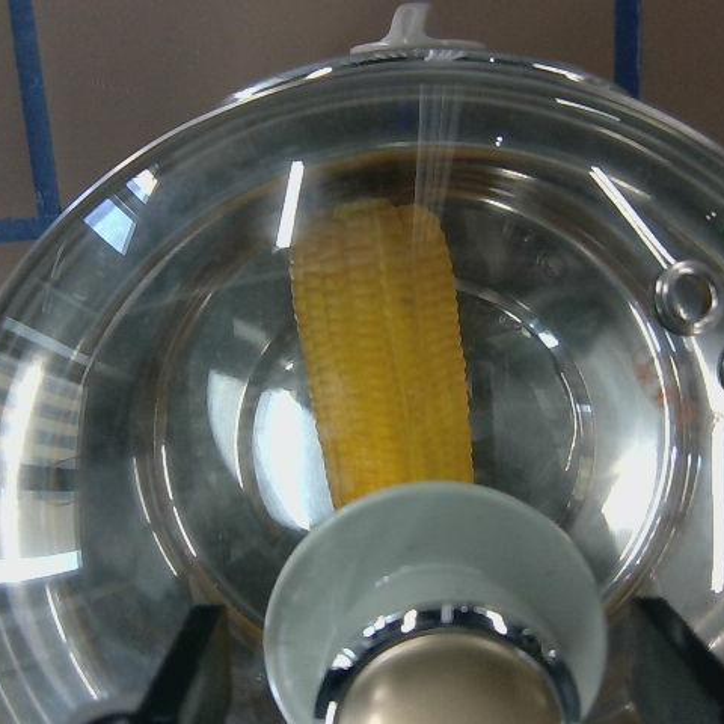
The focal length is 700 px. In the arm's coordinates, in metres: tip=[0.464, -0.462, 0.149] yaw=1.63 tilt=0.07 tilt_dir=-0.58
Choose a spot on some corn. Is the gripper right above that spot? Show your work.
Corn: at (373, 282)
Spot straight below the gripper: (414, 441)
Error right in the image ≈ -0.013 m
Error up in the image ≈ 0.075 m
Image right, in the arm's axes = (cos(yaw), sin(yaw)) = (cos(1.63), sin(1.63)) = (-0.059, 0.998)
Image up, in the arm's axes = (-sin(yaw), cos(yaw)) = (-0.998, -0.059)
Move = error right · image right + error up · image up = -0.013 · (-0.059, 0.998) + 0.075 · (-0.998, -0.059) = (-0.074, -0.017) m
Target = tip + move = (0.464, -0.462) + (-0.074, -0.017) = (0.390, -0.479) m
Length of the move = √((-0.074)² + (-0.017)²) = 0.076 m
Lined up (within 0.02 m)? 0.076 ≥ 0.02, so no
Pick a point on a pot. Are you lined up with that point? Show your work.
Pot: at (154, 483)
Spot straight below the gripper: (414, 441)
Error right in the image ≈ -0.089 m
Error up in the image ≈ 0.008 m (measured in the arm's xy plane; from this camera angle, the point appears below the landing spot)
Image right, in the arm's axes = (cos(yaw), sin(yaw)) = (cos(1.63), sin(1.63)) = (-0.059, 0.998)
Image up, in the arm's axes = (-sin(yaw), cos(yaw)) = (-0.998, -0.059)
Move = error right · image right + error up · image up = -0.089 · (-0.059, 0.998) + 0.008 · (-0.998, -0.059) = (-0.003, -0.089) m
Target = tip + move = (0.464, -0.462) + (-0.003, -0.089) = (0.461, -0.551) m
Length of the move = √((-0.003)² + (-0.089)²) = 0.089 m
Lined up (within 0.02 m)? 0.089 ≥ 0.02, so no
